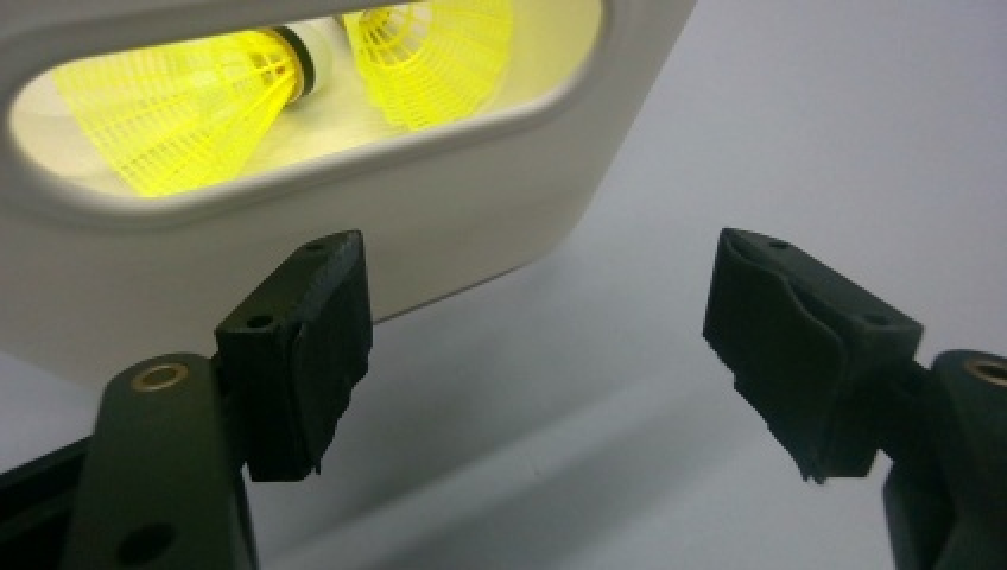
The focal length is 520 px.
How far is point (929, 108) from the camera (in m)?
0.27
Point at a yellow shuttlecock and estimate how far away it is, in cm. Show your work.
Pixel: (431, 46)
Opposite edges: (361, 74), (508, 50)
Span in the image = sqrt((508 - 361)^2 + (74 - 50)^2) = 149 px
Physical span: about 5.7 cm
Depth = focal length * physical span / span in the image = 520 * 5.7 / 149 = 19.9 cm
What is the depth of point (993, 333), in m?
0.20
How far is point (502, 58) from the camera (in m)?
0.20
